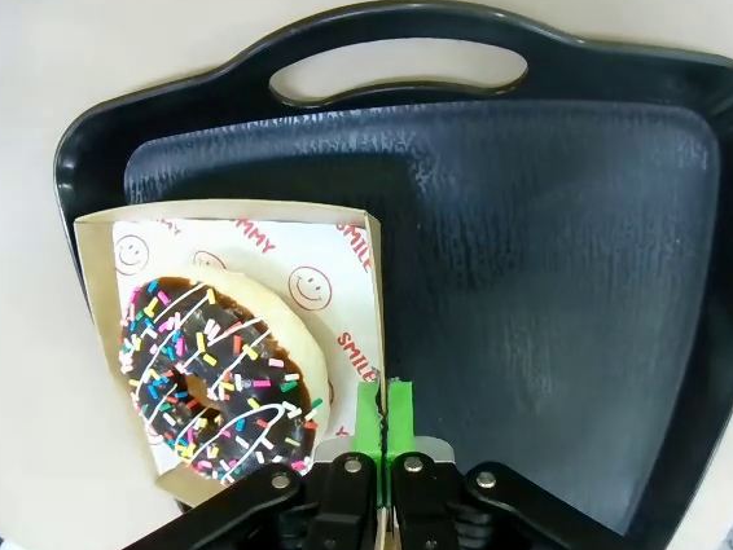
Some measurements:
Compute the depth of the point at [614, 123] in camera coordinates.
14.6 cm.
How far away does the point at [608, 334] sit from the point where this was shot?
17.9 cm.
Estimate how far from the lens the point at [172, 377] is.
16.1 cm.
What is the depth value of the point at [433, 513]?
8.4 cm.
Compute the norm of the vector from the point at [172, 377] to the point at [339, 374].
6.2 cm.
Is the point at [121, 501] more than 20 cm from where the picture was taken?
Yes.
